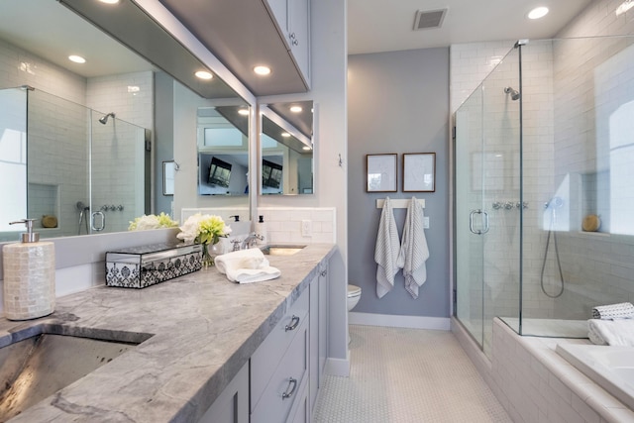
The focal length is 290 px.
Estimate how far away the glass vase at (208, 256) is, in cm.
130.5
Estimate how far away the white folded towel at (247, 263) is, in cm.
106.5
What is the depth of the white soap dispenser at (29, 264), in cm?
64.2
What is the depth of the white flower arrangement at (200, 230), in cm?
125.0
